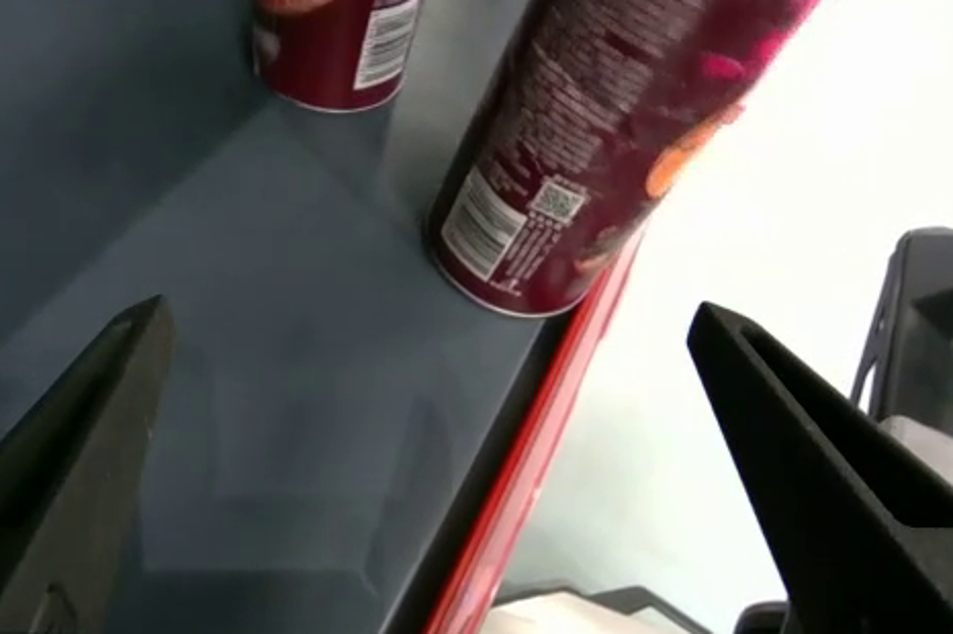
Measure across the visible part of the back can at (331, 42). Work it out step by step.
True span ≈ 6.0 cm
Opposite edges: (252, 42), (410, 42)
Span in the image = 410 - 252 = 158 px
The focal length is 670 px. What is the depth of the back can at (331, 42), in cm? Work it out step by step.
Distance = focal length * true span / span in the image = 670 * 6.0 / 158 = 25.4 cm
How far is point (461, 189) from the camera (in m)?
0.213
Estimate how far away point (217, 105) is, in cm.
25.9
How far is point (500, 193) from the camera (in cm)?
19.7
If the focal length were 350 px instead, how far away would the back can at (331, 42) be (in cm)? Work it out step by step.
Distance = focal length * true span / span in the image = 350 * 6.0 / 158 = 13.3 cm
